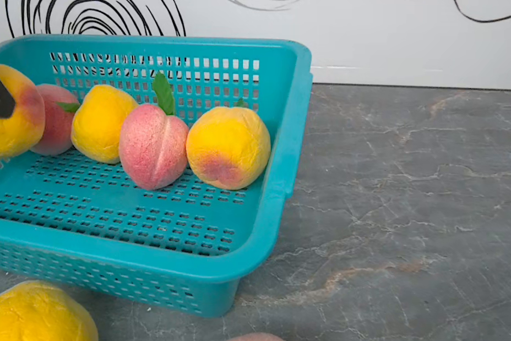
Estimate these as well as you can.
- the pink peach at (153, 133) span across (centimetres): 6
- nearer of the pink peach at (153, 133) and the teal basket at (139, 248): teal basket
